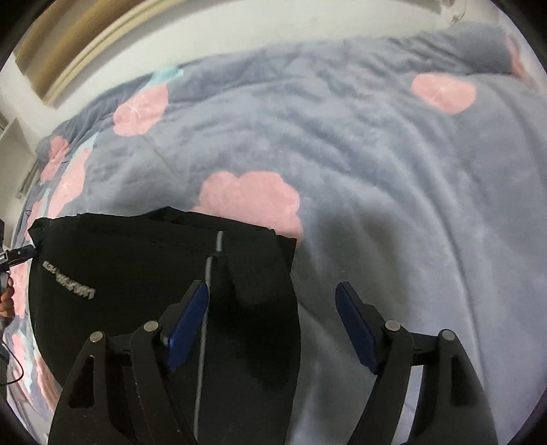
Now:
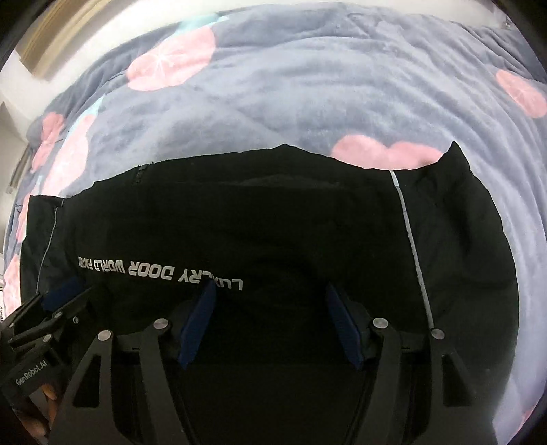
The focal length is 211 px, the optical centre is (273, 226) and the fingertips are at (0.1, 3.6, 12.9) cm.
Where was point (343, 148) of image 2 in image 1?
[210, 182]
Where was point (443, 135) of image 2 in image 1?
[292, 158]
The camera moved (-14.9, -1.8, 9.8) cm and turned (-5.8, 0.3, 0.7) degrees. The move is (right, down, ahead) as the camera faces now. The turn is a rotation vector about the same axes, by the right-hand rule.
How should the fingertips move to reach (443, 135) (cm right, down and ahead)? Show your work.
Same point in image 1: (292, 158)
Lens distortion: too large to triangulate
Depth ≈ 14.4 cm
Right of the camera ≈ 17.0 cm
Down from the camera ≈ -9.1 cm
From the fingertips = (right, down, depth) - fingertips = (17.0, -9.1, 14.4) - (0.1, 3.6, 12.9) = (16.9, -12.7, 1.5) cm
Would the fingertips close on that exact spot? no
